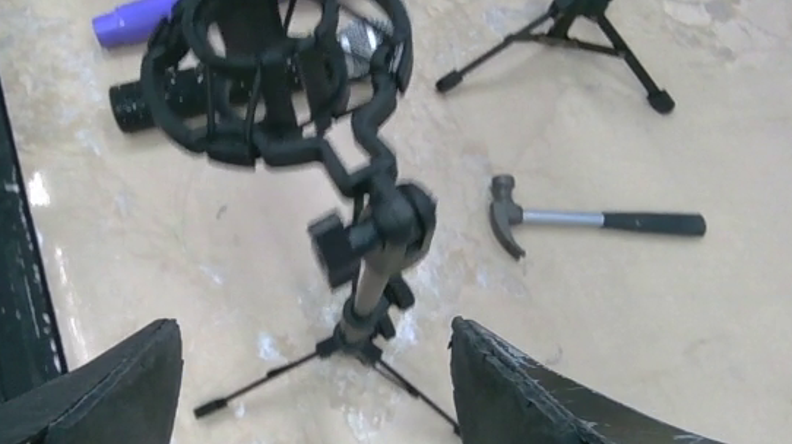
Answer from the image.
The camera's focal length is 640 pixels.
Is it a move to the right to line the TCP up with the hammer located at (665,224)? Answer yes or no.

yes

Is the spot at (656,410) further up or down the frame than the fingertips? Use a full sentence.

The spot at (656,410) is further down in the frame.

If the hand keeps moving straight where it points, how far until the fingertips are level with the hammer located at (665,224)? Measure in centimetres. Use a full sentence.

Measured along the approach axis, the fingertips are short of the hammer located at (665,224) by 24.8 cm.

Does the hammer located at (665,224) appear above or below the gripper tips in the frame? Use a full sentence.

The hammer located at (665,224) appears above the gripper tips in the frame.

